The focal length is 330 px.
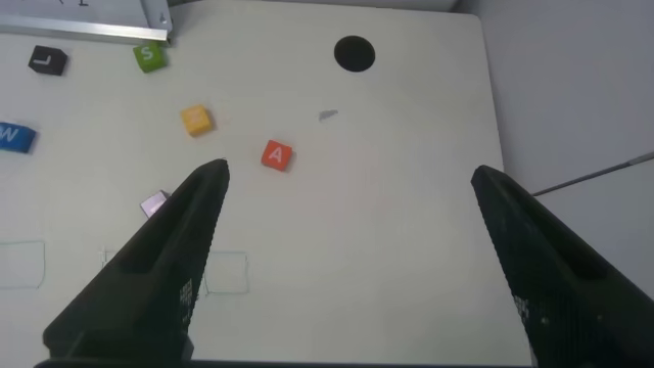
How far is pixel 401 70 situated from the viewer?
47.2 cm

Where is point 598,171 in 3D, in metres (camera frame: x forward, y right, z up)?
(0.332, 0.278, 0.017)

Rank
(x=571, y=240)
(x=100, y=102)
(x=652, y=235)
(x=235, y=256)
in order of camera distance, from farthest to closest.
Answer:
1. (x=100, y=102)
2. (x=235, y=256)
3. (x=652, y=235)
4. (x=571, y=240)

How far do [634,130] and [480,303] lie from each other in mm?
238

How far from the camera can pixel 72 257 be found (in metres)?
0.370

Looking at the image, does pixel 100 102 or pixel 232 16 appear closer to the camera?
pixel 100 102

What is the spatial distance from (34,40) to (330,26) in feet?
1.282

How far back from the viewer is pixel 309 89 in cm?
45.0

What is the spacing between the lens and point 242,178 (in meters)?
0.412

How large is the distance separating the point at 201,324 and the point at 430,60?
1.511 feet

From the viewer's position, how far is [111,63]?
42.9 centimetres

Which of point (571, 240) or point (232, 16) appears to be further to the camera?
point (232, 16)

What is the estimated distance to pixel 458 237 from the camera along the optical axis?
0.422 metres

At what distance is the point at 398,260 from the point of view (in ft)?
1.336

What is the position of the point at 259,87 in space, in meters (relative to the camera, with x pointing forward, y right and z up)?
(0.443, -0.087, 0.134)

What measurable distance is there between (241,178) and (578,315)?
376 millimetres

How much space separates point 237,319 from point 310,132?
0.243m

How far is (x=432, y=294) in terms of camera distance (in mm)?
401

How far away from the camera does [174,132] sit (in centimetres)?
41.6

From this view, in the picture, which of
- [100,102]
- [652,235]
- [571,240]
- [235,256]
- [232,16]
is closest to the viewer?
[571,240]

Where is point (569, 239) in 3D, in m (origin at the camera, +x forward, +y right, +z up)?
(0.088, 0.066, -0.014)

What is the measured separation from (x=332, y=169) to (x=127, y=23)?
1.062 ft
